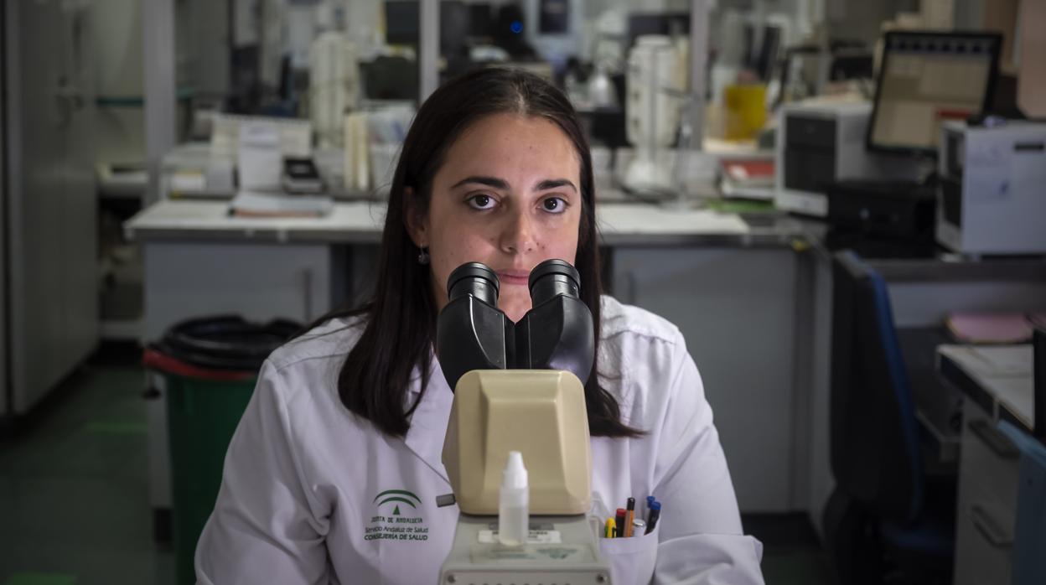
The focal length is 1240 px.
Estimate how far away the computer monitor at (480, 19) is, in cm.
537.1
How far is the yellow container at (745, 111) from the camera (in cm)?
442.2
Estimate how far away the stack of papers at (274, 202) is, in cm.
355.7
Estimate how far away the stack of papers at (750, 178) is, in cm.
381.6
